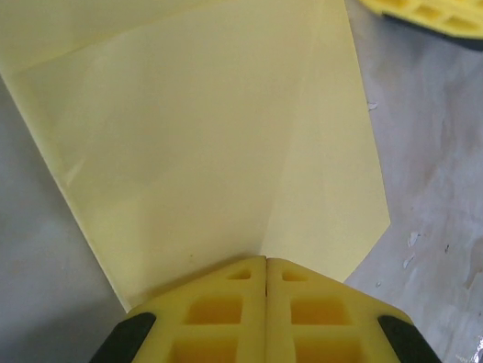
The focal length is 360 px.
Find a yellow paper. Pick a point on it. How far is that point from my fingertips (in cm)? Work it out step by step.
Where the fingertips would meet: pixel (266, 277), depth: about 9.4 cm
Yellow paper: pixel (205, 137), depth: about 8.4 cm
Ahead = object depth - fingertip depth = 8.4 - 9.4 = -1.0 cm
Right of the fingertips: about -1.4 cm
Down from the fingertips: about -3.6 cm
Total distance = sqrt(ahead^2 + right^2 + down^2) = sqrt((-1.0)^2 + (-1.4)^2 + (-3.6)^2) = 4.0 cm
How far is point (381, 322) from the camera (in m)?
0.062
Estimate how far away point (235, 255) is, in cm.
9.2
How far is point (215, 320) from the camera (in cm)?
7.4
